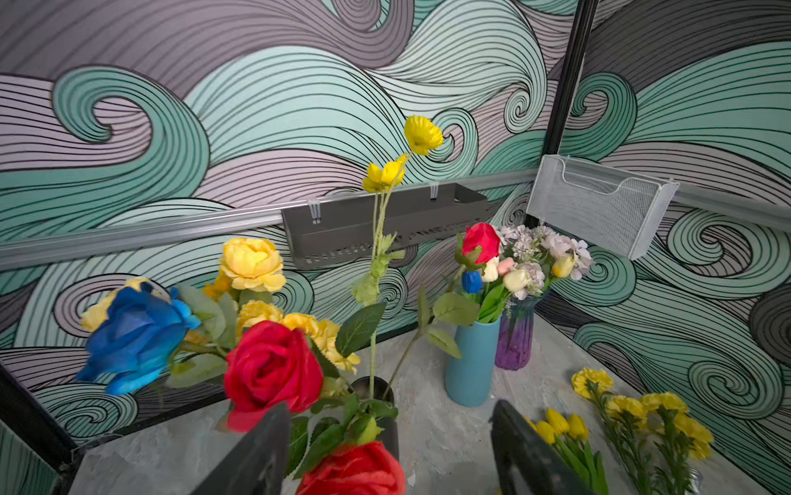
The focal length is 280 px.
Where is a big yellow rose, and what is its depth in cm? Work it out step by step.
Pixel: (251, 262)
Edge pixels: (253, 239), (253, 290)
Apparent size = 290 - 239 = 51 px
Physical size ≈ 4.8 cm
Distance = focal length × physical size / apparent size = 280 × 4.8 / 51 = 26.4 cm
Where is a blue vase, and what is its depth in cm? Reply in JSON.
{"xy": [468, 372], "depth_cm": 57.3}
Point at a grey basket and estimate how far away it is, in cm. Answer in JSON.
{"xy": [602, 203], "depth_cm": 61.6}
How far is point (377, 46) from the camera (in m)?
0.51
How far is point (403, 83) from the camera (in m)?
0.55
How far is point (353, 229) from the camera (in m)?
0.47
